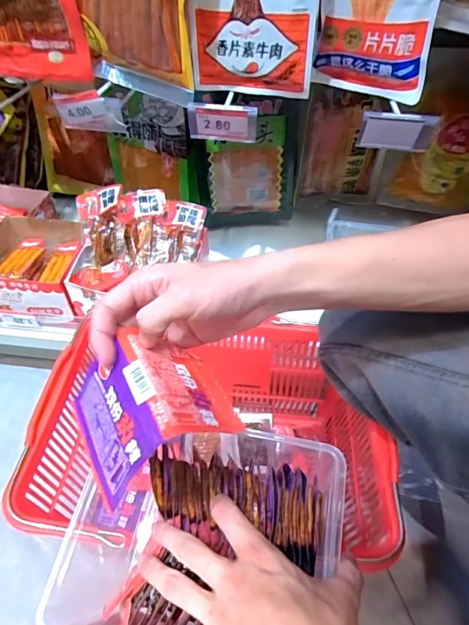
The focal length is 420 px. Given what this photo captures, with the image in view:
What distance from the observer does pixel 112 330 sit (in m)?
0.289

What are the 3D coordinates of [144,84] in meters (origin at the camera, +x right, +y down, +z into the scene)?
(-0.110, -0.278, 0.509)

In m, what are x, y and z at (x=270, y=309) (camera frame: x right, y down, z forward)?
(0.027, -0.002, 0.313)

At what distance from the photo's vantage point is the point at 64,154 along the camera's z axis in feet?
2.922

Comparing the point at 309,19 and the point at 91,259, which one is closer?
the point at 309,19

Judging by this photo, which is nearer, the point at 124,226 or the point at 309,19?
the point at 309,19

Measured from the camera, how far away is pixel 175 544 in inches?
11.72

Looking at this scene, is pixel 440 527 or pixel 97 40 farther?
pixel 440 527

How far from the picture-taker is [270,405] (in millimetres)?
725

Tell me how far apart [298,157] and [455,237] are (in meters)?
0.564

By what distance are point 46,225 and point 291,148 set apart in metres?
0.466

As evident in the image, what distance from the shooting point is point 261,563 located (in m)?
0.258

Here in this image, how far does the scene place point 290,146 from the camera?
2.570 ft

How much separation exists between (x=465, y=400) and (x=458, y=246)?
15.3cm

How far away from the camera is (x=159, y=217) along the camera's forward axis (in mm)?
647

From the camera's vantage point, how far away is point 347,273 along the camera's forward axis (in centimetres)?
30.8

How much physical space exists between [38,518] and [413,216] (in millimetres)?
853

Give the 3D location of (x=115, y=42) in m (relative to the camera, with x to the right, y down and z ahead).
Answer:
(-0.140, -0.318, 0.491)

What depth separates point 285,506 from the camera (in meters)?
0.337

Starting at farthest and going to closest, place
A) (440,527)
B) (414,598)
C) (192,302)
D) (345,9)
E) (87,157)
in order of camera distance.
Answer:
(87,157) → (440,527) → (414,598) → (345,9) → (192,302)

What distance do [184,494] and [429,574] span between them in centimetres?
42.2

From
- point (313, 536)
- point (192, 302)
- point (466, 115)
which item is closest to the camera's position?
point (192, 302)

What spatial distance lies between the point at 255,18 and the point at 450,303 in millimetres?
363
